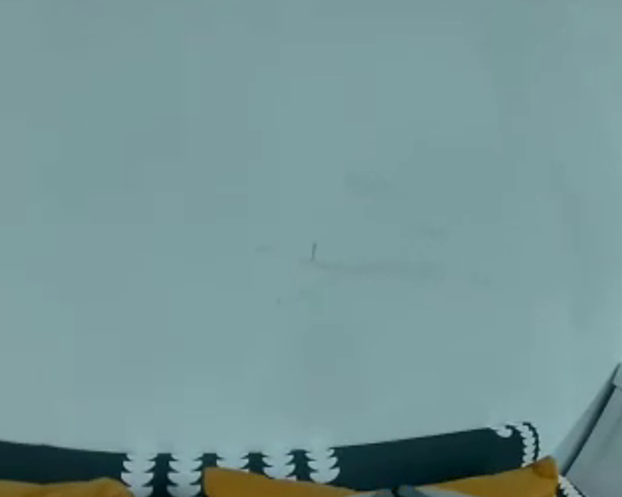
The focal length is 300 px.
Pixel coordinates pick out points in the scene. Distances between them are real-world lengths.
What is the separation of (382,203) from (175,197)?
229 millimetres

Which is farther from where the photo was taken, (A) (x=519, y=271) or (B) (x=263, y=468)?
(A) (x=519, y=271)

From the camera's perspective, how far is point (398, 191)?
0.368m

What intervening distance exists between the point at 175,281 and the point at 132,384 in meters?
0.145

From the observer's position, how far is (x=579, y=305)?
1.491ft

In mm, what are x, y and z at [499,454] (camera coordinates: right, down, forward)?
(353, 376, 399)

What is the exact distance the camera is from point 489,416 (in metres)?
0.447

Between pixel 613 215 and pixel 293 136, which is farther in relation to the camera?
pixel 613 215

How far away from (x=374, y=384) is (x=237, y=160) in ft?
1.106

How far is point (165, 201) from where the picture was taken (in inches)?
13.00

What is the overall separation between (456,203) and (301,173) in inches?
7.96

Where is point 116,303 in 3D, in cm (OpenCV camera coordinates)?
(-22.4, 4.9, 32.9)

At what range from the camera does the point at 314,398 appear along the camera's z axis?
0.380 m

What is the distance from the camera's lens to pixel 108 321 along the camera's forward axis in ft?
1.077

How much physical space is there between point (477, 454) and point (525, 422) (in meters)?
0.188

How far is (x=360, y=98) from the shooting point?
350 millimetres

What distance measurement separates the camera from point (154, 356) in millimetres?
340

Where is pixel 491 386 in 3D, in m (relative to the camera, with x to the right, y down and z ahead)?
(0.327, 0.238, 0.437)

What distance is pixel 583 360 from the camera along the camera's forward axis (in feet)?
1.591

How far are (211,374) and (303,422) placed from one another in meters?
0.146

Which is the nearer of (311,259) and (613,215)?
(311,259)
